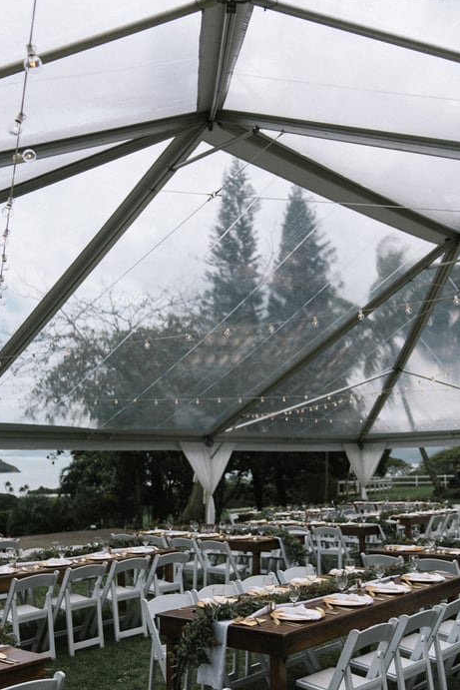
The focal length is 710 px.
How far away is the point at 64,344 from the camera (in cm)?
1113

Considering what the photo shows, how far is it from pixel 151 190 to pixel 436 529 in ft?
31.6

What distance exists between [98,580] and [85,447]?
296 inches

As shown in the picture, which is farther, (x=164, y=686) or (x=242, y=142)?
(x=242, y=142)

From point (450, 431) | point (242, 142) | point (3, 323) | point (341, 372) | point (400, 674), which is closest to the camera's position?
point (400, 674)

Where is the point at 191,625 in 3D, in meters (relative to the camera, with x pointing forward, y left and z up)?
(4.49, 0.25, -1.82)

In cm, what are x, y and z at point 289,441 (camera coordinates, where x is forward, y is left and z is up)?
(1911, -163, -264)

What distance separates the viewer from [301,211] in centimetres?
1007

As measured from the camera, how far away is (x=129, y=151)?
8318 millimetres

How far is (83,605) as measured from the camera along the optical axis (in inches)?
284

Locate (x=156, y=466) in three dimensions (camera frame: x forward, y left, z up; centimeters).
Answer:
(1919, 203, -335)

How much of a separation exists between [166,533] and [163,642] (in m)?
4.48

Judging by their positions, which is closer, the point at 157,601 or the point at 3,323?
the point at 157,601

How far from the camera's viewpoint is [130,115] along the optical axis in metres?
7.13

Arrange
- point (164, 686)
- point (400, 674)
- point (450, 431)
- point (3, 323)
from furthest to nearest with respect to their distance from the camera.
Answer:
point (450, 431) → point (3, 323) → point (164, 686) → point (400, 674)

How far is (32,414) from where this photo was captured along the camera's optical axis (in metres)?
12.9

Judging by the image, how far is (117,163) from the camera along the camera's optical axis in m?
8.45

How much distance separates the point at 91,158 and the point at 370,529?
25.1 feet

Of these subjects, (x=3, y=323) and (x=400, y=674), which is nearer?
(x=400, y=674)

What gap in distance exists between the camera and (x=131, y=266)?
10.3 m

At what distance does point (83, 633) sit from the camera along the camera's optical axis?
724 cm

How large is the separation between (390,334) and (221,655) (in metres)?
11.2

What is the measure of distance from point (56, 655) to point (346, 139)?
235 inches
